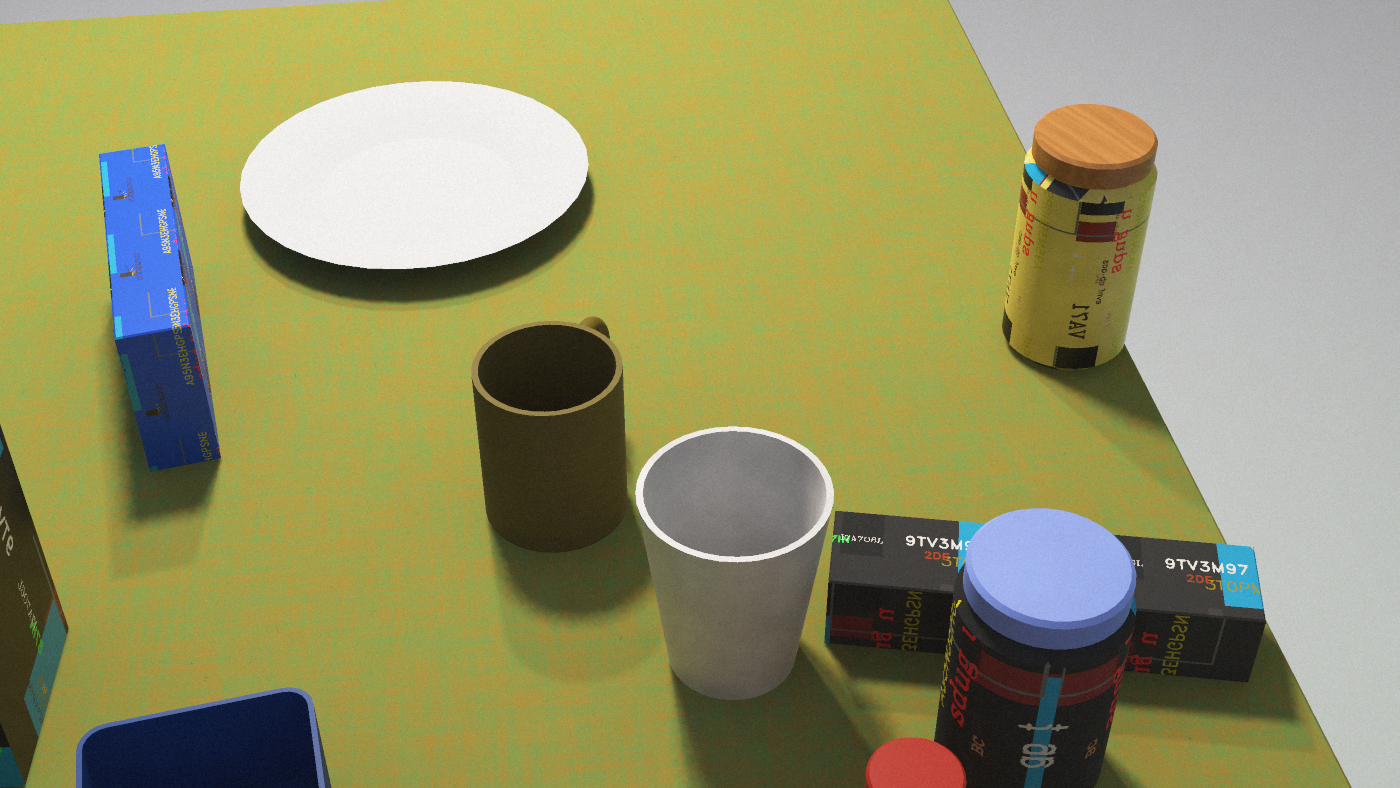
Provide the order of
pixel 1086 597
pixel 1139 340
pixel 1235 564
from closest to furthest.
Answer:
pixel 1086 597, pixel 1235 564, pixel 1139 340

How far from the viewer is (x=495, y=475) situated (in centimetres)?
82.6

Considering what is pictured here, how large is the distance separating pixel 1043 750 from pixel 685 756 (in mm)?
153

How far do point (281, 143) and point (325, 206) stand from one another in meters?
0.063

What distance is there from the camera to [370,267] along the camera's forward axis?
3.246 feet

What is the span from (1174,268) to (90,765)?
1855 millimetres

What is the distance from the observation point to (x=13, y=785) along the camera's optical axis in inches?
28.99

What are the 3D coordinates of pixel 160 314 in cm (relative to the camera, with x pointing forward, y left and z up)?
(84.7, 25.9, 3.8)

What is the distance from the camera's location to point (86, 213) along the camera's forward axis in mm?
1065

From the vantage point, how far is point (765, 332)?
0.975 m

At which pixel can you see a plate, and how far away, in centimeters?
(414,175), 109.0 centimeters

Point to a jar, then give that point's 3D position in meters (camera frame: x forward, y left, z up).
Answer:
(1079, 235), at (0.887, -0.191, 0.080)

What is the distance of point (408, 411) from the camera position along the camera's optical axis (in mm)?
924

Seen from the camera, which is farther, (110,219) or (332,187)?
(332,187)

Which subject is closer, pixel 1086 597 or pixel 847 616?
pixel 1086 597

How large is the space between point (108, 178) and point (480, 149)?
251 millimetres

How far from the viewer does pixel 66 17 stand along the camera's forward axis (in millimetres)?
2835

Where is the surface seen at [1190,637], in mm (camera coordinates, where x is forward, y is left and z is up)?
(767, -213, -106)

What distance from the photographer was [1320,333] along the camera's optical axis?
7.216 feet
